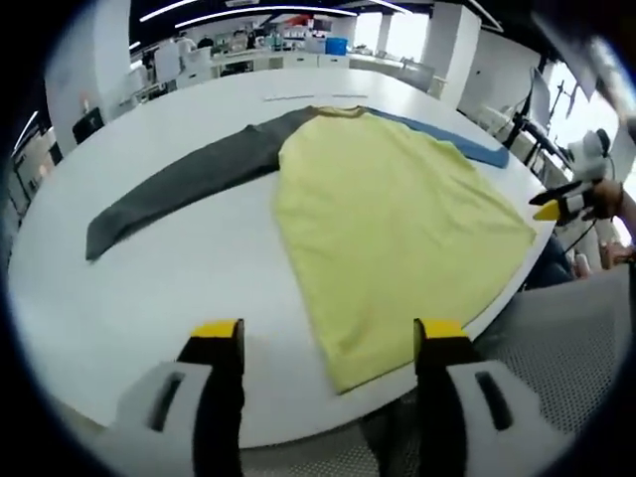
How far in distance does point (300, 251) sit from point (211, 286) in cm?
8.3

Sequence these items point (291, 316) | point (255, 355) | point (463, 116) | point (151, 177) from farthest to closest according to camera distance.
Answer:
point (463, 116)
point (151, 177)
point (291, 316)
point (255, 355)

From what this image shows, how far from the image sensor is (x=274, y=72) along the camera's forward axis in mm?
726

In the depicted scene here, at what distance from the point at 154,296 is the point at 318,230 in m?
0.17

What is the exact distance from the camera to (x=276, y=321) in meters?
0.14

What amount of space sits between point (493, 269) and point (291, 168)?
27.0 cm

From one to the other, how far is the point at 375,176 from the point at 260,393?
253 millimetres

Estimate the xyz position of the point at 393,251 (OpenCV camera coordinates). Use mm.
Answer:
(61, 16, 187)

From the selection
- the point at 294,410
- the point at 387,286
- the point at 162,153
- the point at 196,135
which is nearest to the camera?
the point at 294,410

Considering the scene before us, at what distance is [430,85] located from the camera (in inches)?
76.90

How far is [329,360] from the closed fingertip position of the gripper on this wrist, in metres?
0.04

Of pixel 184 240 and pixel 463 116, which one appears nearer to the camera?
pixel 184 240

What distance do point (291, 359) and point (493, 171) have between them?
506 mm

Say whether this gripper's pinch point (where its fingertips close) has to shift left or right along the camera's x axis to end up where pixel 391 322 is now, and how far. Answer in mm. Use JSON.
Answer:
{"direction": "right", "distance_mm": 52}

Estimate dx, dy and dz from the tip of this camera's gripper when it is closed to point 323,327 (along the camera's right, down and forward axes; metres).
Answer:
(0.000, 0.017, 0.018)

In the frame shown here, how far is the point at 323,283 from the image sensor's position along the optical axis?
0.536ft

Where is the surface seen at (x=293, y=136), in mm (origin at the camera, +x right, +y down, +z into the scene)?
(-52, -152, 299)

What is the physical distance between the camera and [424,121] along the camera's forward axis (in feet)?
1.46

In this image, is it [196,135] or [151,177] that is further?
[196,135]

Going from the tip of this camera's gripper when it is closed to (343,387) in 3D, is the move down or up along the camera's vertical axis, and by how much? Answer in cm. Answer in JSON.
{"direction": "down", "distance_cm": 5.4}

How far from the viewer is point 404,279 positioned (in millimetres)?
170

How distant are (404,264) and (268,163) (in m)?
0.20

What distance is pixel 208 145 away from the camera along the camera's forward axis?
28.2 cm

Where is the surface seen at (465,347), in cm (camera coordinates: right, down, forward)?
(6.3, 5.2, 7.0)

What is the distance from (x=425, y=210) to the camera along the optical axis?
8.90 inches

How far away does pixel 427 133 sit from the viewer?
381mm

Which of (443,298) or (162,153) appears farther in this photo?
(162,153)
